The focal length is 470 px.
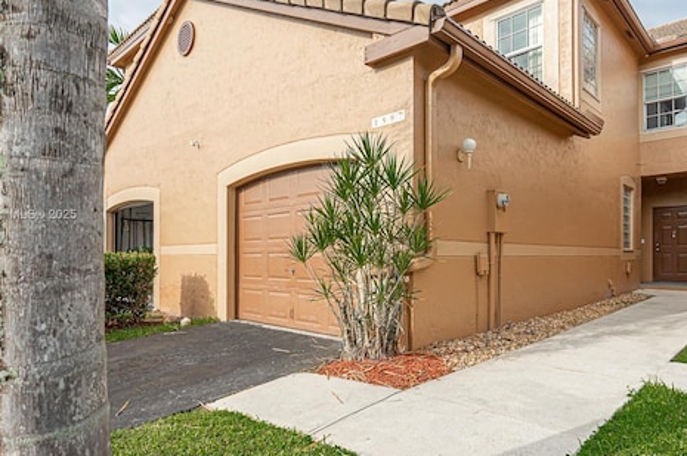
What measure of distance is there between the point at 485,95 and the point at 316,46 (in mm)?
2552

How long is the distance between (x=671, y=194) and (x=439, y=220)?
38.5 ft

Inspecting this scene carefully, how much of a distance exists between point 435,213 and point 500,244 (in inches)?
73.0

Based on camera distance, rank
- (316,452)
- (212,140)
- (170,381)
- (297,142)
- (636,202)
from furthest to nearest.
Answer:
(636,202), (212,140), (297,142), (170,381), (316,452)

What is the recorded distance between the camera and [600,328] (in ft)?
23.8

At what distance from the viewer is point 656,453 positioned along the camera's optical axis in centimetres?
298

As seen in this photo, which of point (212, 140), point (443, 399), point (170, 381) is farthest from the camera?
point (212, 140)

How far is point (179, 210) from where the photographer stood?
30.8 feet

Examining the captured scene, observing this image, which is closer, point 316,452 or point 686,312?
point 316,452

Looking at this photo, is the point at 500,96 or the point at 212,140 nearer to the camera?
the point at 500,96

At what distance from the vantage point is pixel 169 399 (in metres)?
4.33

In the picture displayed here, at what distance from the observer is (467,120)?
6453 mm

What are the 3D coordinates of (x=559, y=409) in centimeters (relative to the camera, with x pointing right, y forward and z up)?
(174, 380, -146)

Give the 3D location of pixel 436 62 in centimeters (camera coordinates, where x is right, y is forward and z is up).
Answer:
(116, 578, 205)

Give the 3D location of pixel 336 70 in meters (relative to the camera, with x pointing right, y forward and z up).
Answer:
(-0.09, 6.40, 2.16)

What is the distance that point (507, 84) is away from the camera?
22.5ft

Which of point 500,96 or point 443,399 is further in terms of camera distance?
point 500,96

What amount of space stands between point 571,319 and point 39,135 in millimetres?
8555

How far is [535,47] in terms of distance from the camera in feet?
34.7

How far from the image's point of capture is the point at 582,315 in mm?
8715

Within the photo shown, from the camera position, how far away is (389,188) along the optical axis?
16.9ft

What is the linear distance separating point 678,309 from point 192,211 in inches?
377

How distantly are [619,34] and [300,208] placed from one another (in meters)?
10.6
